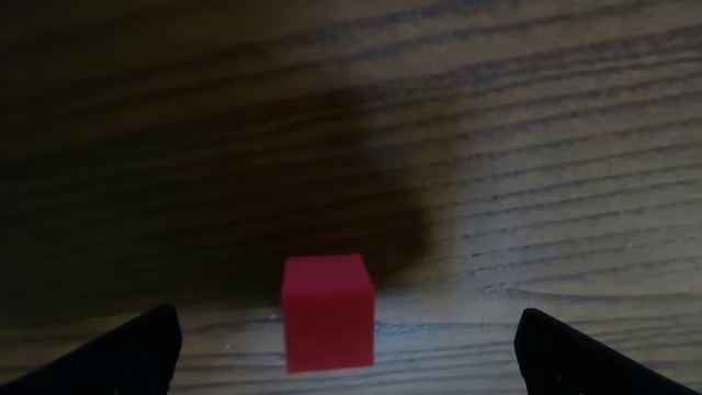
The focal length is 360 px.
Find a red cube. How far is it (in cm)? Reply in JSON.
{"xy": [327, 313], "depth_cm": 10.1}
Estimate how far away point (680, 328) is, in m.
0.147
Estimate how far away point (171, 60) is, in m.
0.109
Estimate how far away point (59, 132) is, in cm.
11.0
